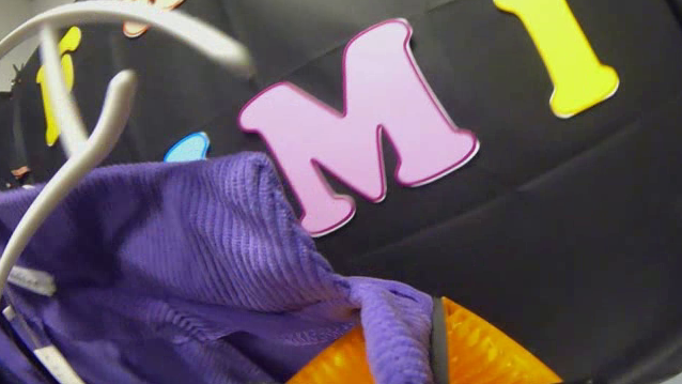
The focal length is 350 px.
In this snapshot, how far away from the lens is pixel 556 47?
0.446m

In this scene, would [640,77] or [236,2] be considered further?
[236,2]

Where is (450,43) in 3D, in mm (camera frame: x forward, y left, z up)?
(489, -170, 274)

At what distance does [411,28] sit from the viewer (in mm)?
499

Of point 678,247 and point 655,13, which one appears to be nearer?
point 655,13

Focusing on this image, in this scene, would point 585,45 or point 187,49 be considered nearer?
point 585,45

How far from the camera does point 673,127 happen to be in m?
0.416

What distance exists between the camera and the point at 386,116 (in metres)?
0.529

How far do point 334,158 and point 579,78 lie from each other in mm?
451

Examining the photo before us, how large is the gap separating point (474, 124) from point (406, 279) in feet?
1.047

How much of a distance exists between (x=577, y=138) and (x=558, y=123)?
0.155 ft

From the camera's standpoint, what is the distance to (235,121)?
59.8 centimetres

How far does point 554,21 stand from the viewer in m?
0.438

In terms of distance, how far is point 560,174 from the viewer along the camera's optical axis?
486mm

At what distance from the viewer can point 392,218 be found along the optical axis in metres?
0.558

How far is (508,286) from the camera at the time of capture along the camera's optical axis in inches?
21.48

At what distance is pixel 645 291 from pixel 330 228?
2.242ft

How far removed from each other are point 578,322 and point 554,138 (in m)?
0.444

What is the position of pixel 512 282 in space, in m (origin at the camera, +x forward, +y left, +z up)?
(0.543, -0.294, -0.195)

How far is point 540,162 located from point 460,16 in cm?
31.3

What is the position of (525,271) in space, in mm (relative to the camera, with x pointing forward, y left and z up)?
(534, -315, -170)
